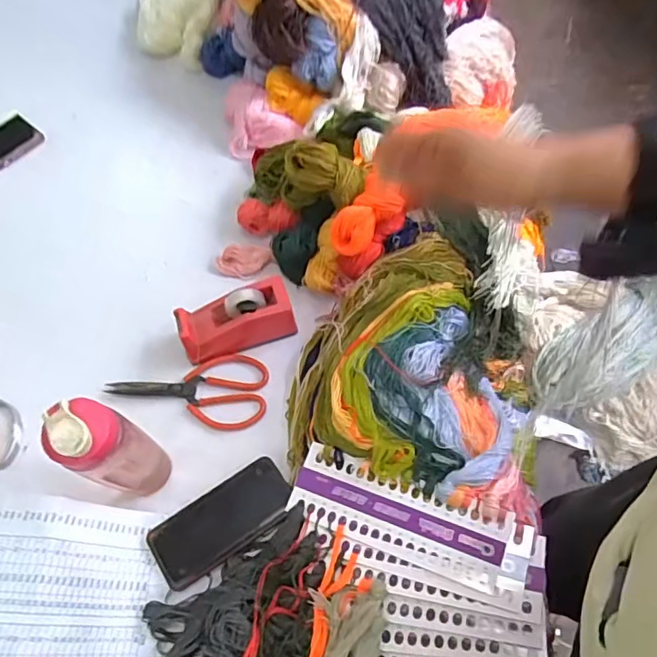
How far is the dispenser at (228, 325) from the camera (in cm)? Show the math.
Edge pixels: (180, 340), (291, 302)
True span parallel to the image plane ≈ 15.6 cm
Span in the image = √((291 − 180)² + (340 − 302)²) = 117 px
Focal length ≈ 520 px
Distance from the camera = focal length × true span ÷ span in the image = 520 × 15.6 ÷ 117 = 69.3 cm
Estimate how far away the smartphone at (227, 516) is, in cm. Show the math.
Edge pixels: (158, 566), (286, 481)
True span parallel to the image plane ≈ 18.2 cm
Span in the image = √((286 − 158)² + (566 − 481)²) = 154 px
Distance from the camera = focal length × true span ÷ span in the image = 520 × 18.2 ÷ 154 = 61.5 cm
